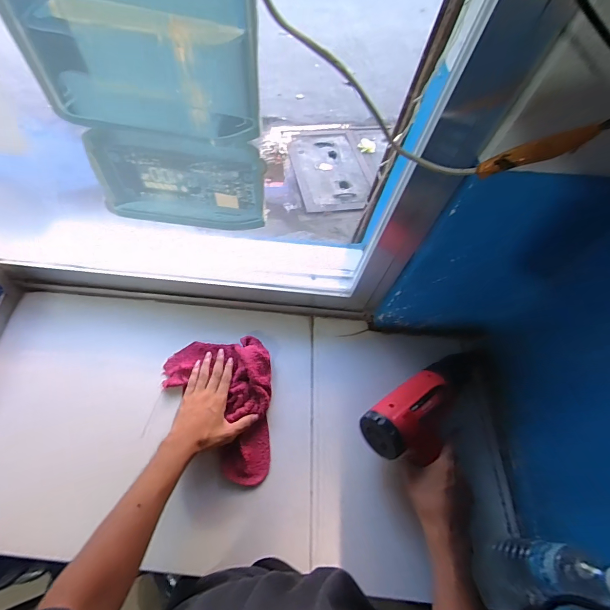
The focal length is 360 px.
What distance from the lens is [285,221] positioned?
6.745 ft

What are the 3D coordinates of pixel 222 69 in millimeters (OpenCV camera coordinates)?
(-82, -228, 328)

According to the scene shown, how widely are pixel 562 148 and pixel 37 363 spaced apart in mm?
822

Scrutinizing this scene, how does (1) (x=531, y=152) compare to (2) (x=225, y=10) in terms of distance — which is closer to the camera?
(2) (x=225, y=10)

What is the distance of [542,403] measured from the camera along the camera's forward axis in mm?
585

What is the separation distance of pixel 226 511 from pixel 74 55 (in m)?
0.605

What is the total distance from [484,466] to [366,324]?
0.939 feet

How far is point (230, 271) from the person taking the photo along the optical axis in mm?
844

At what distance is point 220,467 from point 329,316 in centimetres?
33.5

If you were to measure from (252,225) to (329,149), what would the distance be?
209.4 centimetres

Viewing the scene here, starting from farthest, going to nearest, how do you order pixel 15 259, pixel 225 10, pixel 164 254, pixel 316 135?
pixel 316 135, pixel 164 254, pixel 15 259, pixel 225 10

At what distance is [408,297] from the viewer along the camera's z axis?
634 mm

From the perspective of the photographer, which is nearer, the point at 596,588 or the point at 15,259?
the point at 596,588

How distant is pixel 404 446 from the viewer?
553 millimetres

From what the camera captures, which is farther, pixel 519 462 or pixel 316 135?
pixel 316 135

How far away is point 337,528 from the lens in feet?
1.833

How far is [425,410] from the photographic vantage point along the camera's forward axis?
57.7 centimetres

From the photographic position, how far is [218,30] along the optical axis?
299mm

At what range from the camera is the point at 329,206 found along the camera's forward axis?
7.008 ft

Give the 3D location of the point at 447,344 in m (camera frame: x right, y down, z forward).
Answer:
(0.261, 0.070, 0.741)

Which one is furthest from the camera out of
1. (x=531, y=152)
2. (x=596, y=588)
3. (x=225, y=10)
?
(x=596, y=588)

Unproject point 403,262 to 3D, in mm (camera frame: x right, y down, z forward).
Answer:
(147, -69, 590)

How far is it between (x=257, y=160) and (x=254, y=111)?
64 mm
